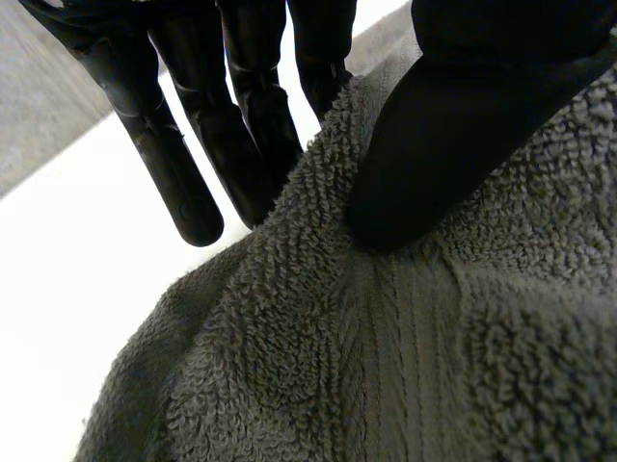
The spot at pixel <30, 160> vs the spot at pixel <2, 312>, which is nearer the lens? spot at pixel <2, 312>
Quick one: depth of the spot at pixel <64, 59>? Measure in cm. 51
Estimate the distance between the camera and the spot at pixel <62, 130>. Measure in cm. 53
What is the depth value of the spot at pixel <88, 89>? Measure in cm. 54
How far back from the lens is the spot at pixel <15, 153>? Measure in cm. 50
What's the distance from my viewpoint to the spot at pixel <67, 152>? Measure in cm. 50
